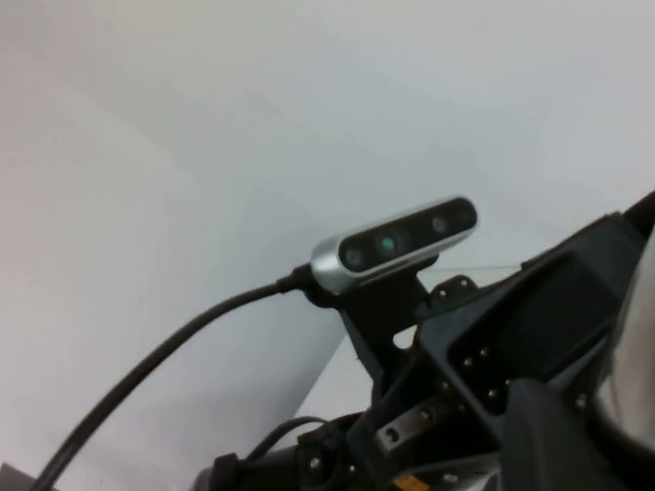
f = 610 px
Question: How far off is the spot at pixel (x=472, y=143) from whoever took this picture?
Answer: ~763 mm

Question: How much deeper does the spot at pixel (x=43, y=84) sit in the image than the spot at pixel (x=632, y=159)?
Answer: ~166 mm

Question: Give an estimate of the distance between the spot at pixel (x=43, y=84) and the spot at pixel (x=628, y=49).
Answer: ~734 mm

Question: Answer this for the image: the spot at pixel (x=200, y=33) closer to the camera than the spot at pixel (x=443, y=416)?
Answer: No

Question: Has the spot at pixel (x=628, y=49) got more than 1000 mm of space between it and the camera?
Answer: No

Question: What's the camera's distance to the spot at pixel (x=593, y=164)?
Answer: ~715 mm

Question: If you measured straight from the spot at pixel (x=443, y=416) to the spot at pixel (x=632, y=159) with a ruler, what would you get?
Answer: ~587 mm

